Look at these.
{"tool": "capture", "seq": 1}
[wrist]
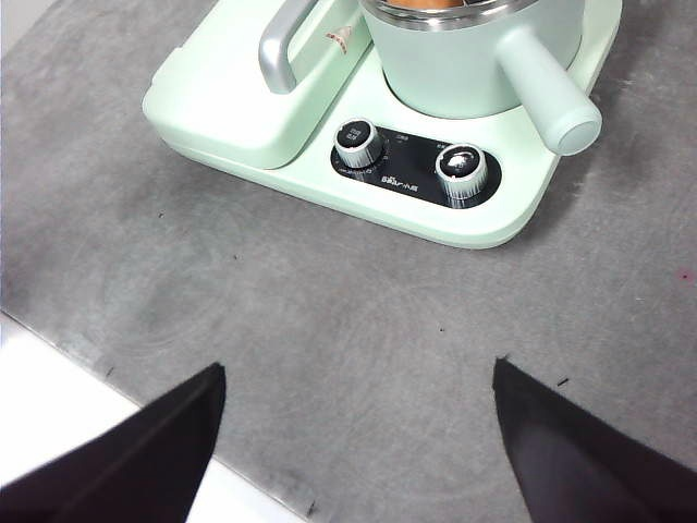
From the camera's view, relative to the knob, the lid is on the left.
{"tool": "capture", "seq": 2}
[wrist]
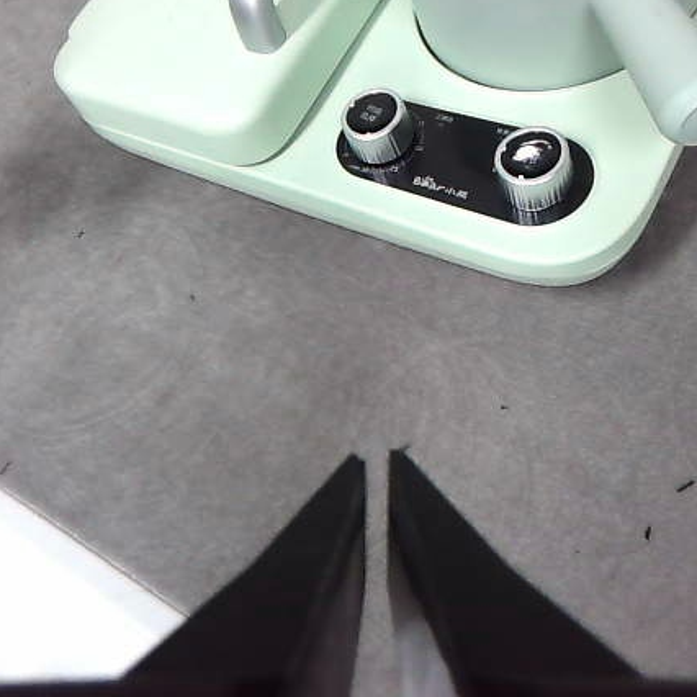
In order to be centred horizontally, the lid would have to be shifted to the right.
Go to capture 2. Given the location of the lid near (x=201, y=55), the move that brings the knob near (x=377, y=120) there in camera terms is 9.4 cm to the left, 4.5 cm up and 3.9 cm forward.
